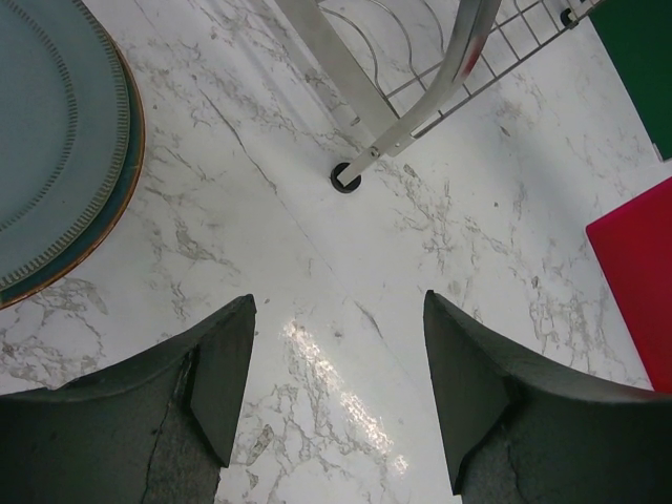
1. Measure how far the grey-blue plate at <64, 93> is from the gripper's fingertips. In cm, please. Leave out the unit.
21
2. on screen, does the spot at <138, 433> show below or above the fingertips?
below
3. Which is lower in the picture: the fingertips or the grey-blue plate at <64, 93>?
the fingertips
